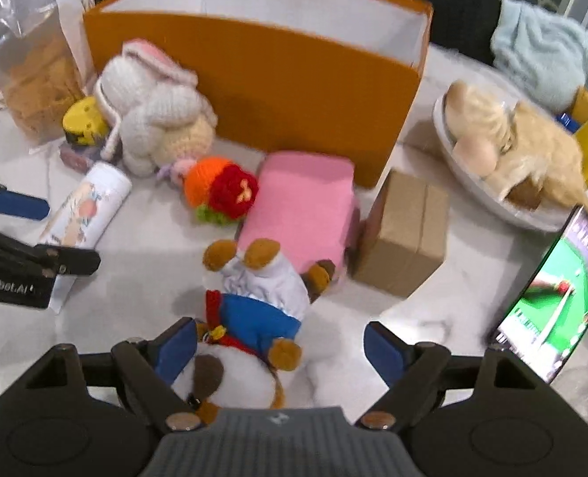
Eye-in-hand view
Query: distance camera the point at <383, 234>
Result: 179mm
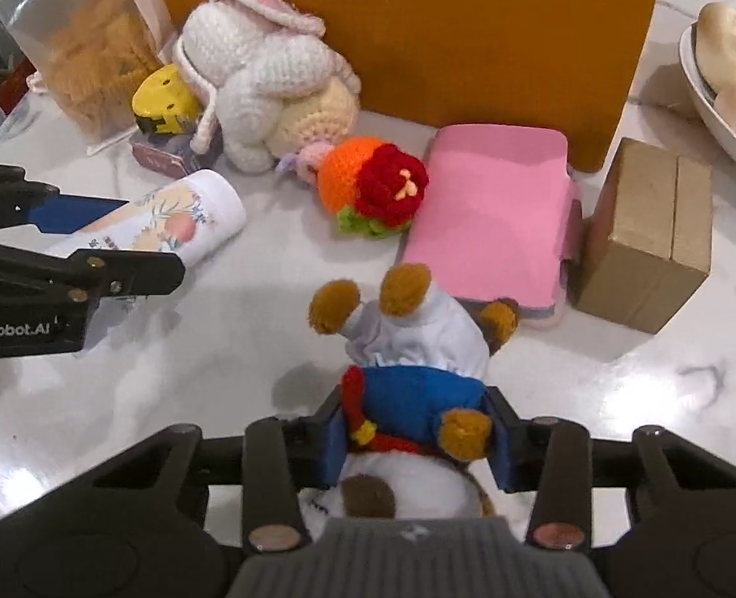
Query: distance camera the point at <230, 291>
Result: 236mm
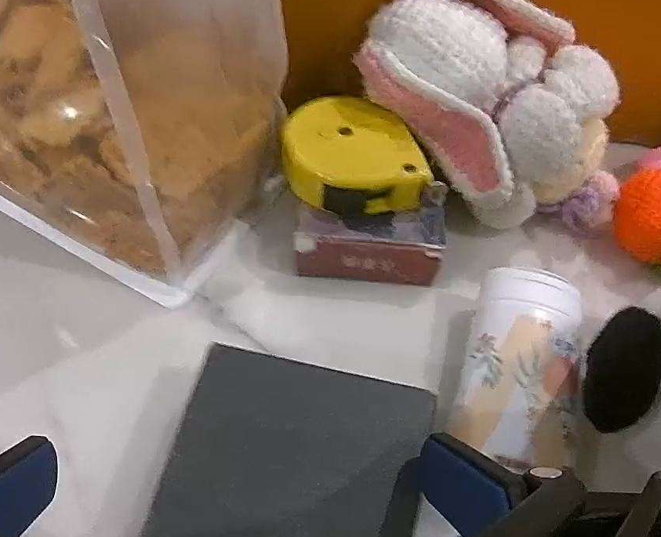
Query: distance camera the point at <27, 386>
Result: 195mm
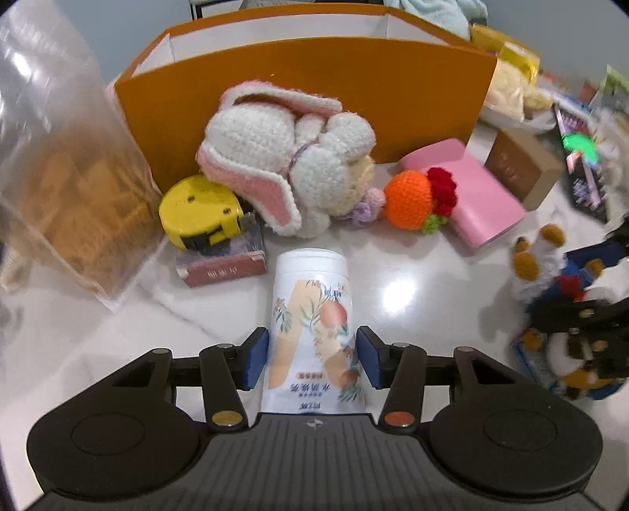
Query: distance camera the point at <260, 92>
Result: 147mm
